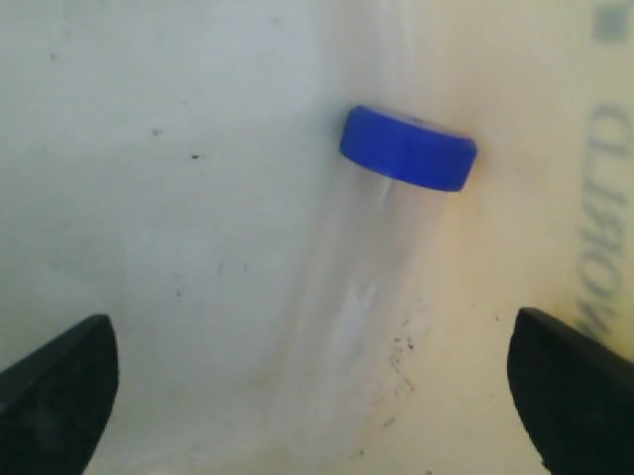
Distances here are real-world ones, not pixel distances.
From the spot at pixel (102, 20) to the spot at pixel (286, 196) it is 0.059 meters.
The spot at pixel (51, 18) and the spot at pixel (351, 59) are 0.068 meters apart.
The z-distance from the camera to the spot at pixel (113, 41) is 0.109 meters.
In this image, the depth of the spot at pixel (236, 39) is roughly 0.115 meters.
